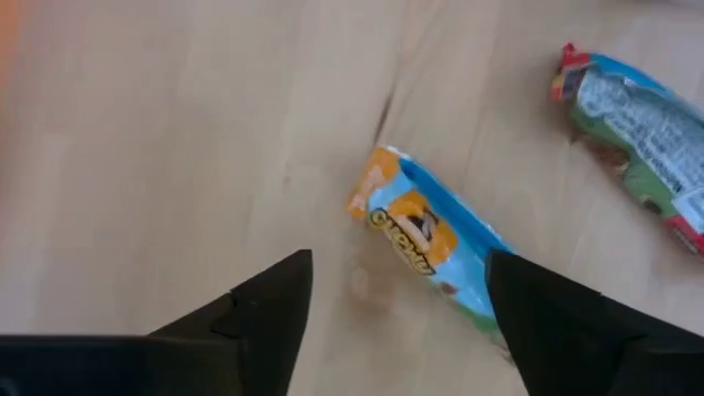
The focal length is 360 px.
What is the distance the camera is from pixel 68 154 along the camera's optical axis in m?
0.168

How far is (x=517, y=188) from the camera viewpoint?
0.162 m

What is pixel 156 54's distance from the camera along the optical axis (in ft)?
0.547

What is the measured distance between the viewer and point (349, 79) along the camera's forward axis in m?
0.164

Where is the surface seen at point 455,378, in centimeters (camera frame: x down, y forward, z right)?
(8.2, 16.3, 4.7)

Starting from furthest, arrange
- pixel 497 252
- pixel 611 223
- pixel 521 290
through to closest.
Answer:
1. pixel 611 223
2. pixel 497 252
3. pixel 521 290

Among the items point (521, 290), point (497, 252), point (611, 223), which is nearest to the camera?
point (521, 290)

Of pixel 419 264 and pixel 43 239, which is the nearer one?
pixel 419 264

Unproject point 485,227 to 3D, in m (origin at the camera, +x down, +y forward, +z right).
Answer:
(0.011, 0.150, 0.055)

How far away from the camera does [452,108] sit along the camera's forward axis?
0.163 m

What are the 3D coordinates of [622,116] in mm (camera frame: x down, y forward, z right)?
(-33, 136, 103)

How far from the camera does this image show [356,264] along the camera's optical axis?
0.164 meters

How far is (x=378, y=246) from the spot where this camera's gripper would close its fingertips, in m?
0.055

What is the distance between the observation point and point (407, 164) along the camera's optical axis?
14.5cm

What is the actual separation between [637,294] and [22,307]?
289 mm

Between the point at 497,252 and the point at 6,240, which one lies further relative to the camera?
the point at 6,240

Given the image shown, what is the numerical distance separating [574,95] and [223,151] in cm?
15.1

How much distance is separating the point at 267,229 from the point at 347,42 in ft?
0.309

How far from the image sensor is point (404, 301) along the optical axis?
0.538 ft

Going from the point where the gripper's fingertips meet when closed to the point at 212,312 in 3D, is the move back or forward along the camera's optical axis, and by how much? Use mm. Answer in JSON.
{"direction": "back", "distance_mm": 45}

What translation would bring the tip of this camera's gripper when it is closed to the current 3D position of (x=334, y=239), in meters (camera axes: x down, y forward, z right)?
(-0.002, 0.055, -0.019)

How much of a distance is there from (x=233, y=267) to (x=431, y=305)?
0.307 feet

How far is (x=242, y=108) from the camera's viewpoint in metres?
0.165

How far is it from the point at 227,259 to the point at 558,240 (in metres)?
0.153

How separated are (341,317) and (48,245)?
0.472ft

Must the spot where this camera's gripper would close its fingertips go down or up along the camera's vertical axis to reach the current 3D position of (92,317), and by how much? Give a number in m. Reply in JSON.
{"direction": "down", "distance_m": 0.036}

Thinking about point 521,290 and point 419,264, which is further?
point 419,264
